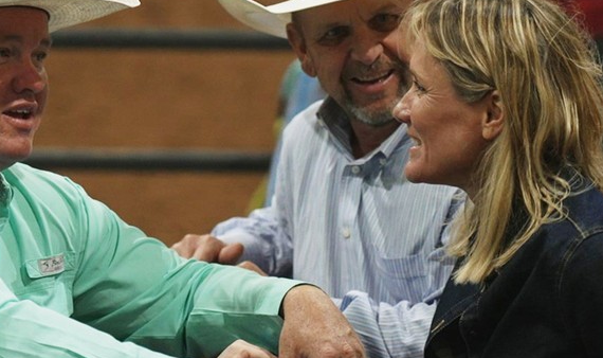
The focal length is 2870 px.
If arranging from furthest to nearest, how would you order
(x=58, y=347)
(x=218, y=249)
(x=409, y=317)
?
(x=218, y=249)
(x=409, y=317)
(x=58, y=347)

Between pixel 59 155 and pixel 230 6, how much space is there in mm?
3851

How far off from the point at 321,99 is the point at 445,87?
2754 mm

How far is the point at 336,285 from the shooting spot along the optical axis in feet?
21.1

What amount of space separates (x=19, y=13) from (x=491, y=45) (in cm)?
102

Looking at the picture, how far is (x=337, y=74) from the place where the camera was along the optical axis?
6608mm

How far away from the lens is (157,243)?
20.7 feet

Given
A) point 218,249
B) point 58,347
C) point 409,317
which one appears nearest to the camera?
point 58,347

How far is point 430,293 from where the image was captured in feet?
19.9

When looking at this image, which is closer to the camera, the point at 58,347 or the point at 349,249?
the point at 58,347

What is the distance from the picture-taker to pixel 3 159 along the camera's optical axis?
17.9ft

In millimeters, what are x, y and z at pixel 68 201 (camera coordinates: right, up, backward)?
(-502, -49, -6166)

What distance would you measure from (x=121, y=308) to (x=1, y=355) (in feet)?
4.66

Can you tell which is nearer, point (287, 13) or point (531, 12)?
point (531, 12)

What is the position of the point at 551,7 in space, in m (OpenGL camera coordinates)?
(0.45, 0.30, -5.12)

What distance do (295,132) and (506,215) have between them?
2.10 meters

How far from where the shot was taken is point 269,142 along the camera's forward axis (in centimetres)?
2139

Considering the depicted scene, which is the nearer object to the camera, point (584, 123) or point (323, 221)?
point (584, 123)

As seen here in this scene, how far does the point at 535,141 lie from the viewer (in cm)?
496

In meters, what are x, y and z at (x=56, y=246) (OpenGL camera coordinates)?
(-0.51, -0.14, -5.96)

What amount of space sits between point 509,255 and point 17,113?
1.13 metres

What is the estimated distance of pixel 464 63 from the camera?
5.11 metres

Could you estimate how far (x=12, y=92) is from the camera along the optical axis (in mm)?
5456
